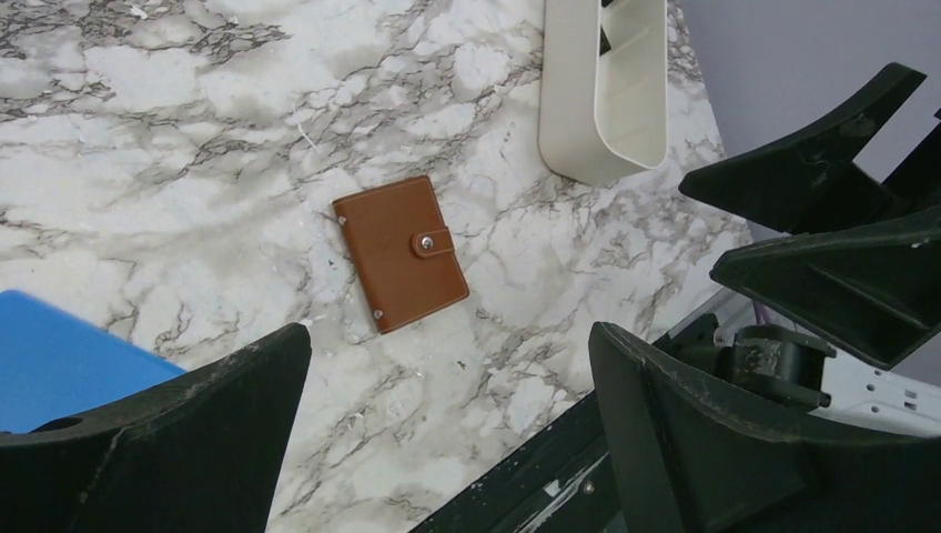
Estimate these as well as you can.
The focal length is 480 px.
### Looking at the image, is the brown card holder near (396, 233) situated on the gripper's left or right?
Easy: left.

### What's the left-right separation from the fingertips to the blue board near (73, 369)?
That's 21 cm left.

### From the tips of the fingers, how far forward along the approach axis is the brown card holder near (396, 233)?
18 cm more.

